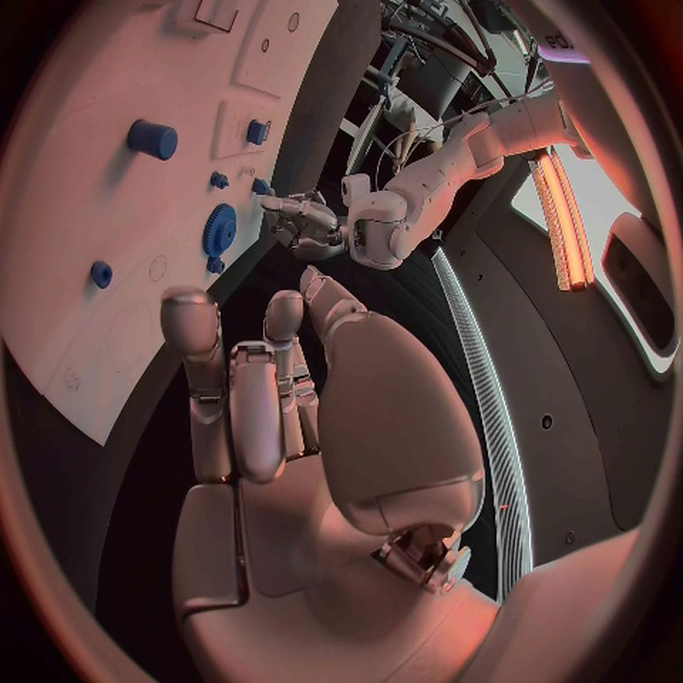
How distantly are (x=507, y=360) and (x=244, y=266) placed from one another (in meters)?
1.804

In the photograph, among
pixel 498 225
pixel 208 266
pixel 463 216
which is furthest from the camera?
pixel 463 216

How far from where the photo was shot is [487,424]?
1.172 m

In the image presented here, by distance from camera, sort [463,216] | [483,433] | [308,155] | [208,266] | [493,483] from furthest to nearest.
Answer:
[463,216] > [483,433] > [493,483] > [308,155] > [208,266]

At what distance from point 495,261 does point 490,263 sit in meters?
0.077

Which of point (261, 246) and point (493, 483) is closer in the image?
point (261, 246)

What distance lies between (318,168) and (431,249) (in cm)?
296.7

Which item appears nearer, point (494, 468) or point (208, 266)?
point (208, 266)

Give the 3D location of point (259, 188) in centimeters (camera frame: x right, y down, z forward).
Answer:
(-12.0, -19.2, 25.1)

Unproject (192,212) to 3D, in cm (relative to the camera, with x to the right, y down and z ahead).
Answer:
(-15.4, -11.1, 15.4)

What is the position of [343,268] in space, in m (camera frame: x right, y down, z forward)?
(0.053, -0.425, 1.348)

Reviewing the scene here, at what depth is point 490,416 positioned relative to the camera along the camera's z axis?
1.176 meters

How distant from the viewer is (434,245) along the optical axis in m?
2.829

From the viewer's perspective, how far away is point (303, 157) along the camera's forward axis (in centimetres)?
38.7

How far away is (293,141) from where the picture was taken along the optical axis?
0.962 ft

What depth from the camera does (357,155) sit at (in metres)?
1.335

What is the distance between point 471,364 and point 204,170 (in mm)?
1993

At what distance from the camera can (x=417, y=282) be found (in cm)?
191.9

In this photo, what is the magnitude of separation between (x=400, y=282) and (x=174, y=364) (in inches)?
69.37

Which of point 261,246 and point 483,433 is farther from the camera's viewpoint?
point 483,433

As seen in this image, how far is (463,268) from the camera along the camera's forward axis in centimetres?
205.8

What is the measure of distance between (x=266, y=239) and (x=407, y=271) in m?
1.806

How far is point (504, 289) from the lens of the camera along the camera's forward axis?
55.08 inches
